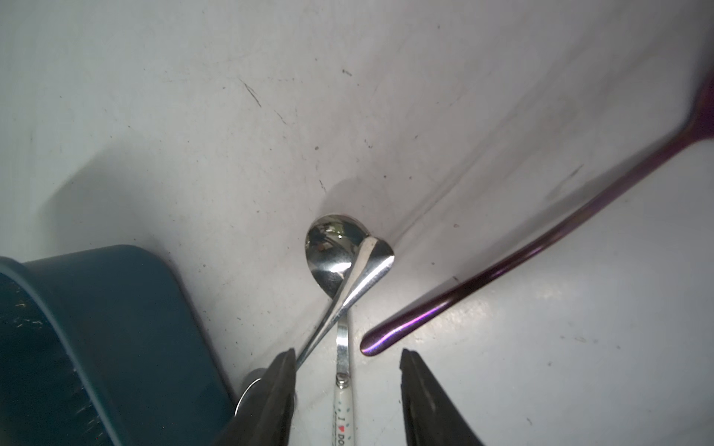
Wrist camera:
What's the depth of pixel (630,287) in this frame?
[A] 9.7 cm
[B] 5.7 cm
[A] 9.7 cm

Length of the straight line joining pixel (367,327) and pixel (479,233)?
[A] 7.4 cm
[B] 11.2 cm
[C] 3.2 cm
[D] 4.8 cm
[A] 7.4 cm

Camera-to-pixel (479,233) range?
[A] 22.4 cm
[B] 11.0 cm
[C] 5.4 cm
[B] 11.0 cm

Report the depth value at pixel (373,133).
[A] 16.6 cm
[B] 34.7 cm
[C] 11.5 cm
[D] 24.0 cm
[C] 11.5 cm

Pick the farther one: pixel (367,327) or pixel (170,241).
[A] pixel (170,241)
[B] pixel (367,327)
[A] pixel (170,241)

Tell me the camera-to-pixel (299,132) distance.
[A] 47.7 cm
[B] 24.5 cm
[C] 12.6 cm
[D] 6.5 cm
[C] 12.6 cm

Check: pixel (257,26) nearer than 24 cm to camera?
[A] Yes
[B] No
[A] Yes

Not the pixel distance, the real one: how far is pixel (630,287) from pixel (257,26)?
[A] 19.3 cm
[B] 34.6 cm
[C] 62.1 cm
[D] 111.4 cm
[A] 19.3 cm

